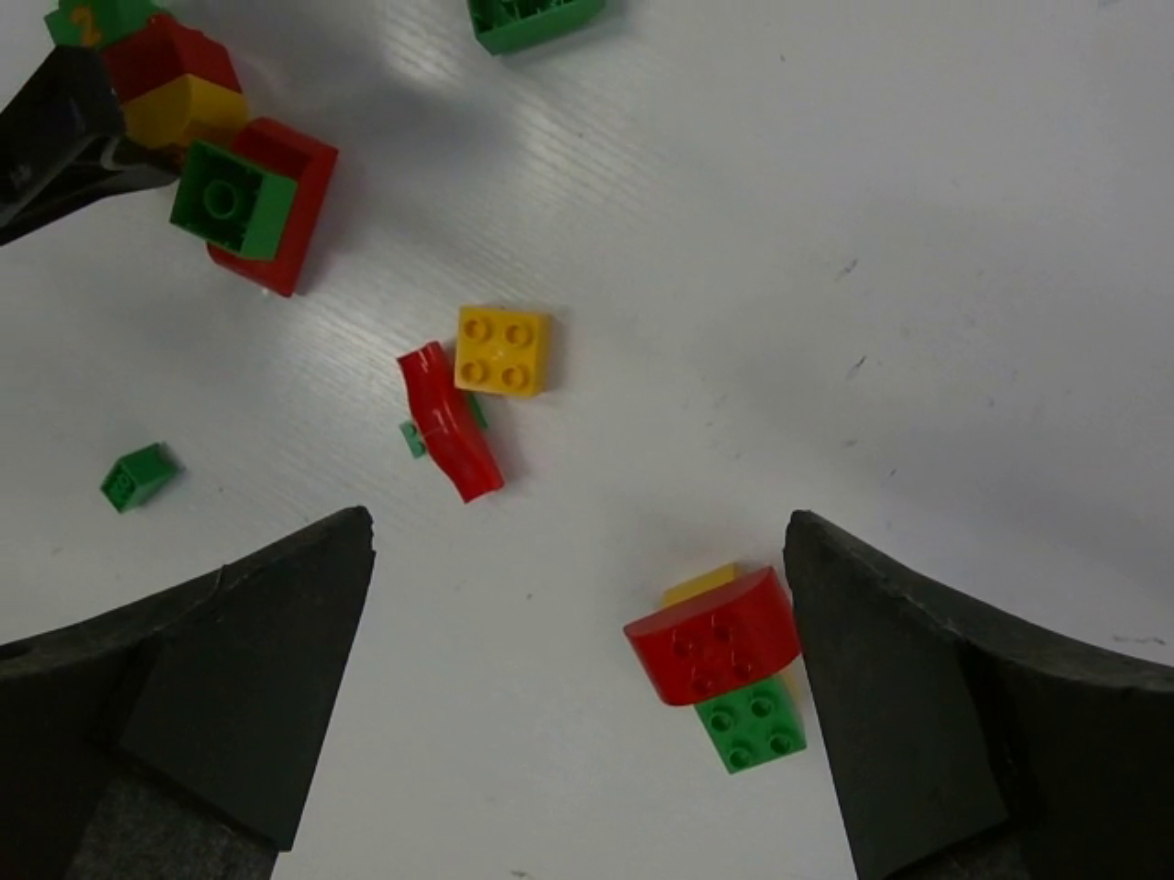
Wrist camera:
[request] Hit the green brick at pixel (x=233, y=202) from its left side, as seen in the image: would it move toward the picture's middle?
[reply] yes
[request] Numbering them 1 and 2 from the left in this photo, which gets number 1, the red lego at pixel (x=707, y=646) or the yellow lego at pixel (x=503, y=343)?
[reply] the yellow lego
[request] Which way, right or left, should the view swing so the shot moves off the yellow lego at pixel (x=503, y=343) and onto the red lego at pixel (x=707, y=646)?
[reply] right
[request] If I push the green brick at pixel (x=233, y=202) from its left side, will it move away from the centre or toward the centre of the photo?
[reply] toward the centre
